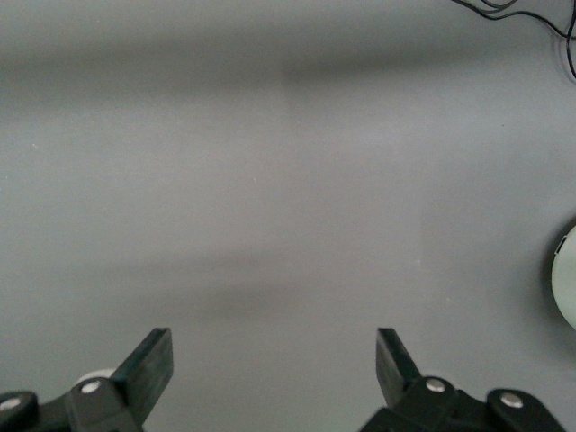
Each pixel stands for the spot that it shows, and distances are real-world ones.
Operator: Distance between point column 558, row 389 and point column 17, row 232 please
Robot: 101.5 cm
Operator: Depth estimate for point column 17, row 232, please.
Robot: 63.8 cm
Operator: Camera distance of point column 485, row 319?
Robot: 59.8 cm
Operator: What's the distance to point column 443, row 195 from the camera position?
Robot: 56.8 cm
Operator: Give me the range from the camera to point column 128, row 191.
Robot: 60.8 cm
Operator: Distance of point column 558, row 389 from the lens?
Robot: 60.9 cm
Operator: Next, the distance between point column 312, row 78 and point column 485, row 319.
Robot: 50.1 cm
